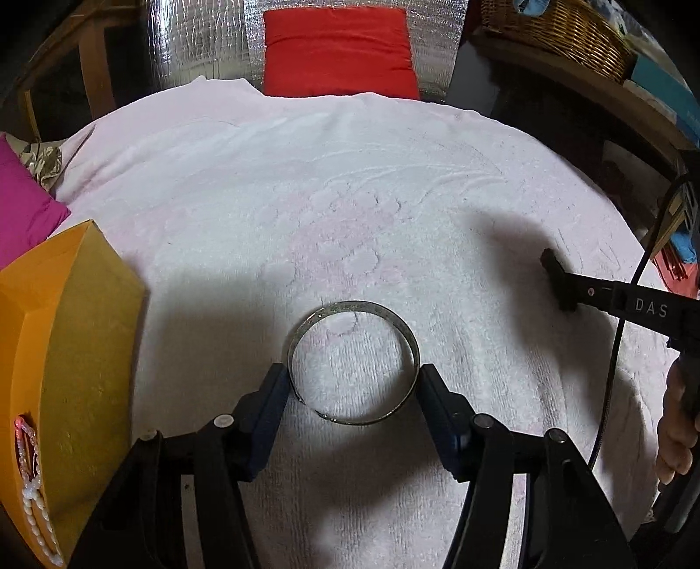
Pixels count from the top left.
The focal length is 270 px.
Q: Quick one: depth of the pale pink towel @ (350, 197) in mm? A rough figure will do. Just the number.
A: 195
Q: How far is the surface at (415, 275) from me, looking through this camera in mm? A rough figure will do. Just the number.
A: 157
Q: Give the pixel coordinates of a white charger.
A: White charger not found
